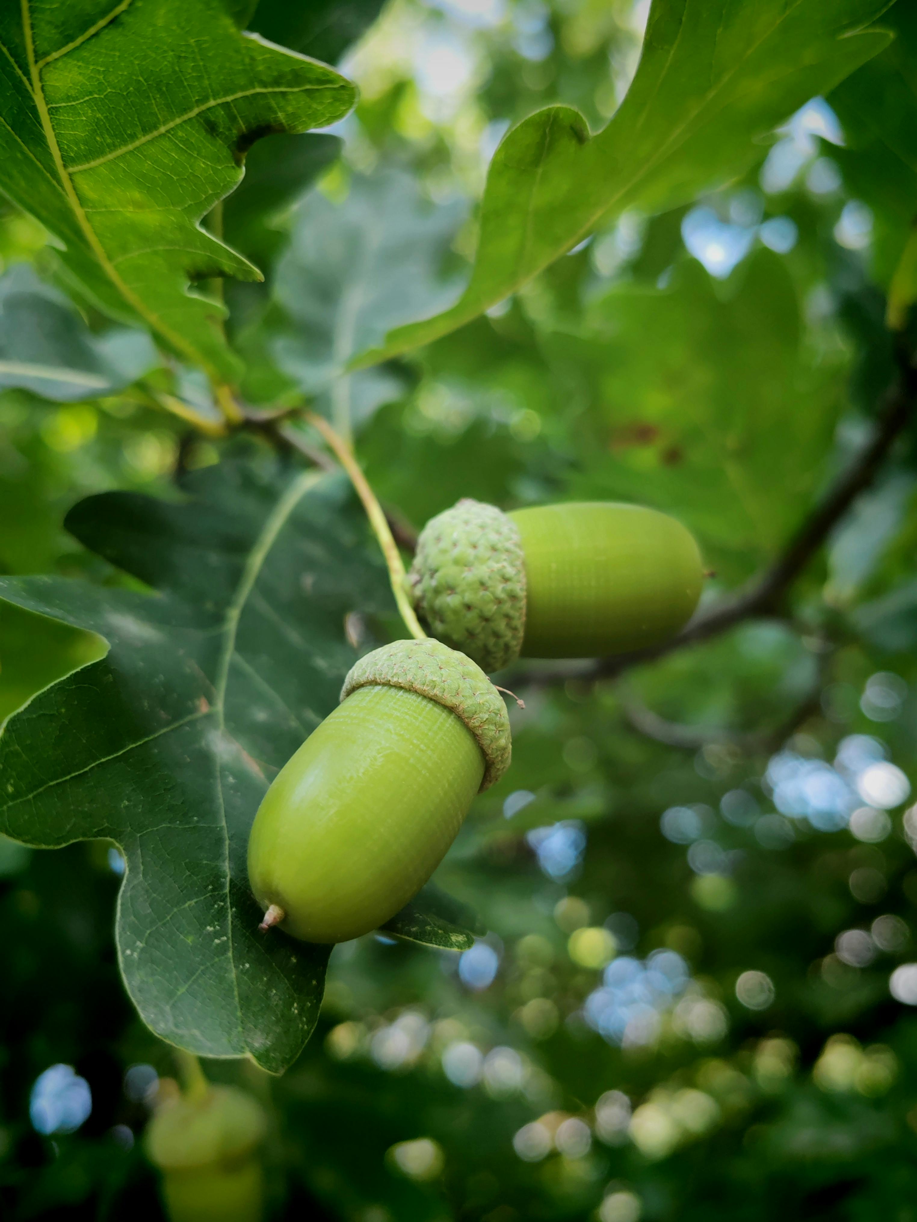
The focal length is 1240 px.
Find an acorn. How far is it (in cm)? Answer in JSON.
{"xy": [375, 791], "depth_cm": 9.5}
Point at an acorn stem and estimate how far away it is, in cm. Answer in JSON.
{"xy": [373, 522], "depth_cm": 13.1}
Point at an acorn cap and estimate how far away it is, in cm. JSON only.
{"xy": [472, 582], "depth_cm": 11.7}
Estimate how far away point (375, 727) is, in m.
0.099
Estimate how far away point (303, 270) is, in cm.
18.7
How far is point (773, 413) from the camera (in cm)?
18.5
